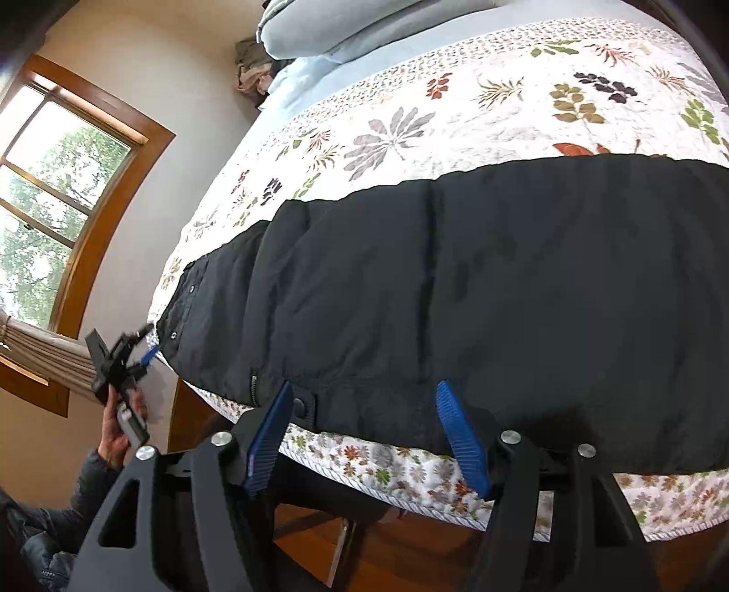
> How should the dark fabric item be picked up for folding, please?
Grip it gently by an edge.
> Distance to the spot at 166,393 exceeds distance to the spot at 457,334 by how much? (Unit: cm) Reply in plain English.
The depth gap between the spot at 457,334 and the farther spot at 166,393 is 99.9 centimeters.
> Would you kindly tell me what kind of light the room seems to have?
Natural daylight.
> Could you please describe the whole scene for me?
A dark garment, possibly a jacket or trousers, is spread out on a bed with a white quilt printed with colourful leaves. A wood-framed window is on the left, and a person's hand holds a black gripper device near the far end of the garment. Two black gripper fingers with blue pads are in the foreground.
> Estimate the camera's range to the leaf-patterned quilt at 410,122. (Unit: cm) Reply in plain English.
Measured from the camera, the leaf-patterned quilt at 410,122 is 33.4 centimeters away.
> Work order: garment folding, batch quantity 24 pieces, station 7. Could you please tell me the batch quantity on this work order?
24 pieces.
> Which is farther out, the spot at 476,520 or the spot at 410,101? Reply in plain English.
Comparing the spot at 476,520 with the spot at 410,101, the object at greater depth is the spot at 410,101.
